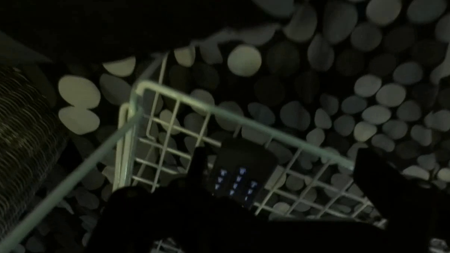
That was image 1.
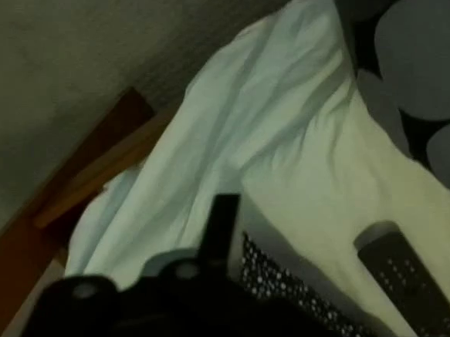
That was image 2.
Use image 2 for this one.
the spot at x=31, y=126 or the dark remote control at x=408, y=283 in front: The dark remote control at x=408, y=283
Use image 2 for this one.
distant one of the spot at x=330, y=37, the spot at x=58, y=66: The spot at x=58, y=66
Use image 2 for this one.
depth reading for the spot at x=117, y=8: 50.4 inches
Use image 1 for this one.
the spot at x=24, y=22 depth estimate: 9.9 inches
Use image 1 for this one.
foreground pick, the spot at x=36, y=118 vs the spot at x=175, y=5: The spot at x=175, y=5
